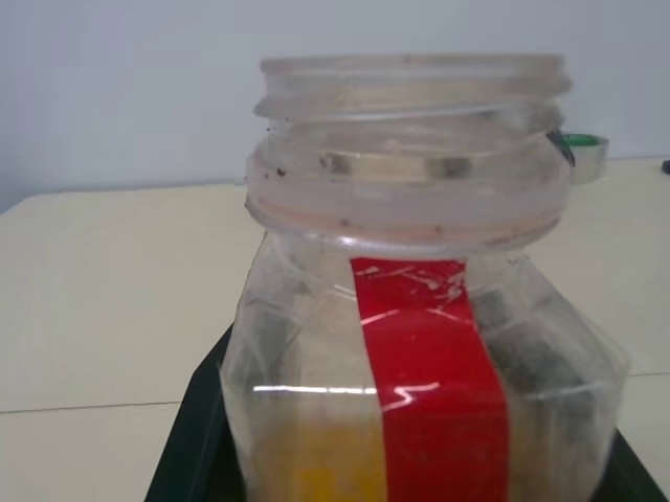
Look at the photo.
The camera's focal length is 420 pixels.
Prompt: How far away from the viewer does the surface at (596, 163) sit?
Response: It's roughly 0.461m from the lens.

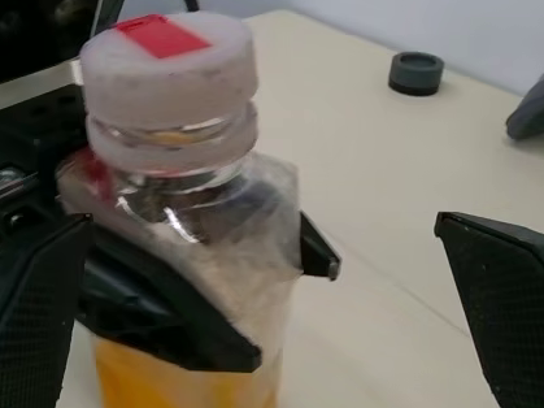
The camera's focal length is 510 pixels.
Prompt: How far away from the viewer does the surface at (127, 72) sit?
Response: It's roughly 0.105m from the lens.

